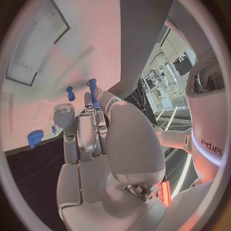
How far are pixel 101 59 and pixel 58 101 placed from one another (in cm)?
11.2

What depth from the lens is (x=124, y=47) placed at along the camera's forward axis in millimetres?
108

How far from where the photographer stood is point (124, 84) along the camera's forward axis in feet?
0.96

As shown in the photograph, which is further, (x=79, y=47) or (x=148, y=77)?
(x=148, y=77)

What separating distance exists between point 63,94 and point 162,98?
4103 millimetres

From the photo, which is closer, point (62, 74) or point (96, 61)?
point (62, 74)

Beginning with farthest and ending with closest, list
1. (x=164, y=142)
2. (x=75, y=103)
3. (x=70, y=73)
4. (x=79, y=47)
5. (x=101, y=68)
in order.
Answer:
(x=164, y=142)
(x=75, y=103)
(x=101, y=68)
(x=70, y=73)
(x=79, y=47)

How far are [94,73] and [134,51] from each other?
11.5 centimetres

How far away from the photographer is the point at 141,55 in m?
0.16

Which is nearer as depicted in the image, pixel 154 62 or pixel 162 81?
pixel 154 62

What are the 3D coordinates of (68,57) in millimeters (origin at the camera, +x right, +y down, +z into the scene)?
(-59, -61, 61)

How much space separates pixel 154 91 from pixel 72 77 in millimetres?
3775

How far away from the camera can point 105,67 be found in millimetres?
127

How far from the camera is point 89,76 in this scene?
0.388ft

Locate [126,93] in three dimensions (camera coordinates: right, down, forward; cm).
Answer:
(10.3, -13.6, 48.7)

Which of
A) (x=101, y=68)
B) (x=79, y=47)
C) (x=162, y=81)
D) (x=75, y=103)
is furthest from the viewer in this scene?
(x=162, y=81)

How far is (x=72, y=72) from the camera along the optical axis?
84 mm

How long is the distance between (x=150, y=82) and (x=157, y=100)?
85.7 cm

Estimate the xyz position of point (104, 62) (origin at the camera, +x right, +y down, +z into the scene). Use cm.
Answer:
(-1.9, -8.5, 11.5)

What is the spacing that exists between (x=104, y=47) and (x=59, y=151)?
3.159 feet

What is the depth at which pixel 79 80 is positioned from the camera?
10.8 cm

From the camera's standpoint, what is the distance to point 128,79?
27.4 centimetres

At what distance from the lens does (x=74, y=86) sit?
0.11 meters
